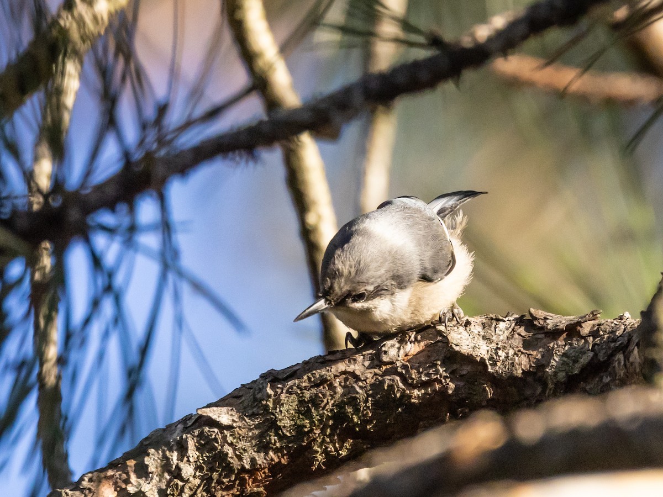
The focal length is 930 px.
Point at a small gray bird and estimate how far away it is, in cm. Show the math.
Pixel: (396, 267)
Endpoints: (295, 320), (484, 193)
Size in pixels = sqrt((484 - 295)**2 + (320 - 193)**2) = 228 px
Physical size ~ 8.0 cm
Depth = focal length * physical size / size in pixels = 930 * 8.0 / 228 = 32.6 cm
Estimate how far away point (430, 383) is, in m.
0.257
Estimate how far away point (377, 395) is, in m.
0.258
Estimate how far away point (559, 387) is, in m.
0.249
